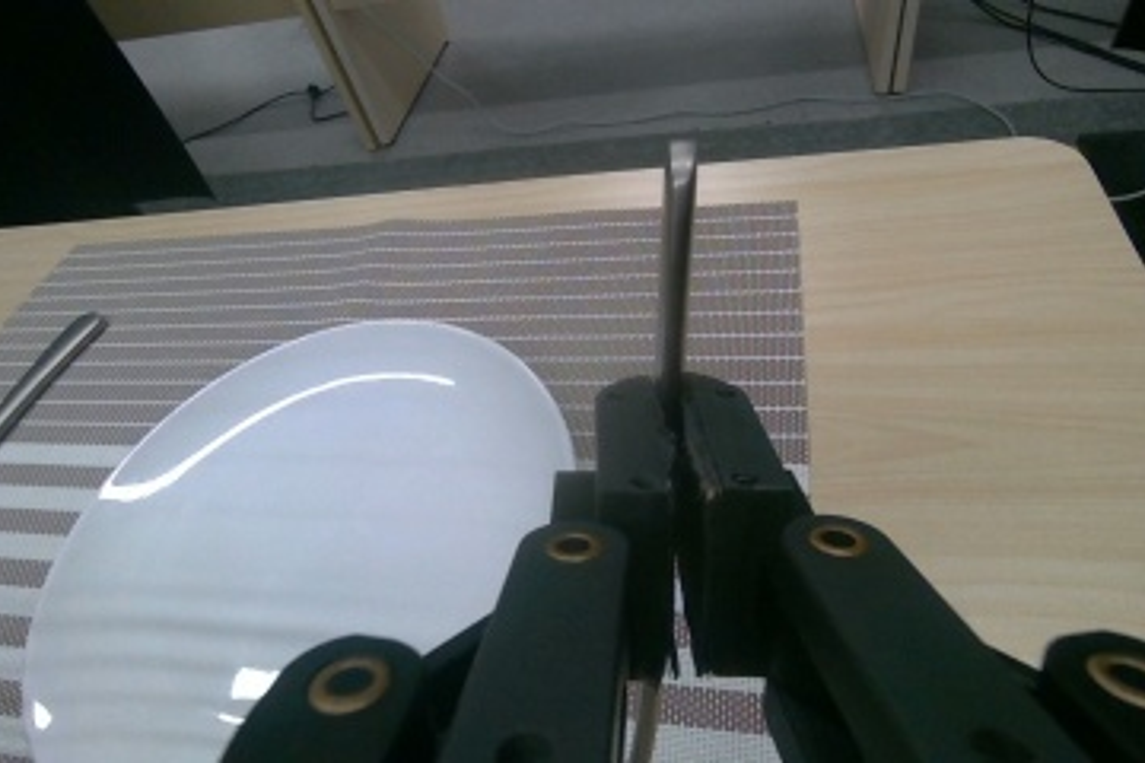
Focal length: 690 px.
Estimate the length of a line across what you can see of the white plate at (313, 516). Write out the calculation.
Actual size ≈ 20.1 cm
Edge pixels: (25, 667), (548, 398)
Apparent size = √((548 - 25)² + (667 - 398)²) = 588 px
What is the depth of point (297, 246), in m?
0.392
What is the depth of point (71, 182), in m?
1.359
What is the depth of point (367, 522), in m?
0.260
